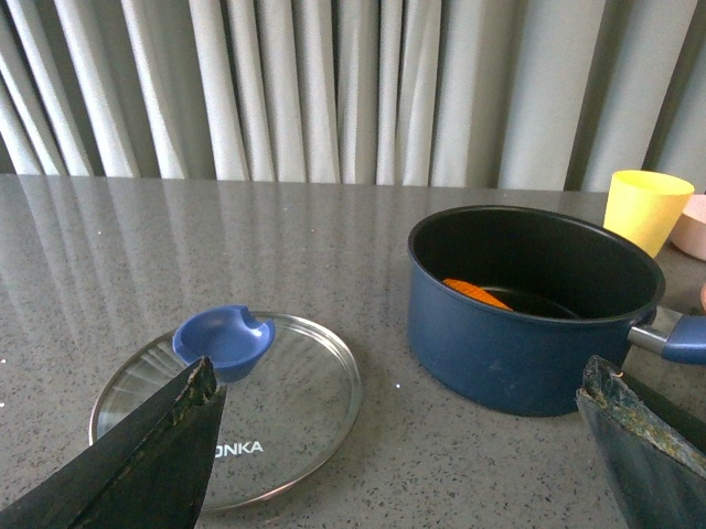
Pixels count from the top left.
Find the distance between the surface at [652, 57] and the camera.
The camera sees the surface at [652, 57] at a depth of 57.5 cm.
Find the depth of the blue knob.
Looking through the camera, the blue knob is about 28.5 cm away.
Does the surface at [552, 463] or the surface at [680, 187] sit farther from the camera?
From the camera's viewpoint, the farther of the surface at [552, 463] and the surface at [680, 187] is the surface at [680, 187].
